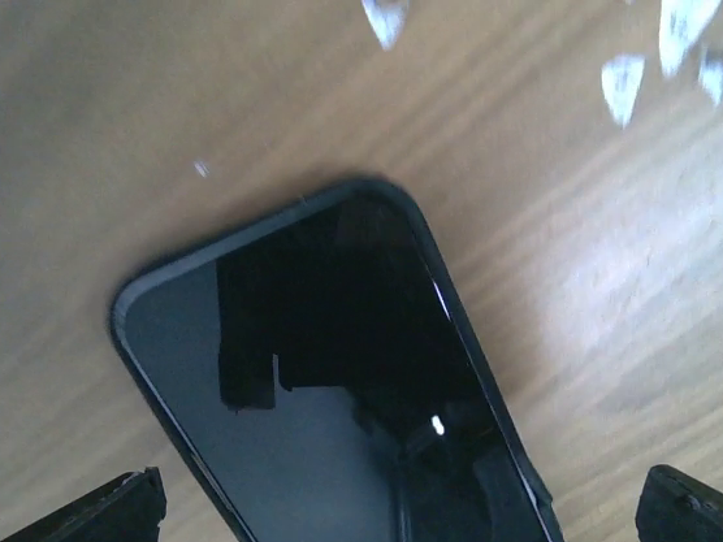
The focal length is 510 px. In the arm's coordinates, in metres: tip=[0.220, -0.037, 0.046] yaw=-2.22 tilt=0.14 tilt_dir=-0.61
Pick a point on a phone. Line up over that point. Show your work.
Phone: at (302, 354)
Spot straight below the gripper: (398, 417)
Gap right in the picture ≈ -0.023 m
Gap up in the picture ≈ 0.018 m
Picture right, in the arm's axes = (cos(yaw), sin(yaw)) = (cos(-2.22), sin(-2.22)) = (-0.605, -0.797)
Picture up, in the arm's axes = (-sin(yaw), cos(yaw)) = (0.797, -0.605)
Move = gap right × picture right + gap up × picture up = -0.023 × (-0.605, -0.797) + 0.018 × (0.797, -0.605) = (0.028, 0.007) m
New position = tip + move = (0.220, -0.037) + (0.028, 0.007) = (0.248, -0.030) m
Distance to move = √(0.028² + 0.007²) = 0.029 m
Lined up already (within 0.02 m)? 0.029 ≥ 0.02, so no
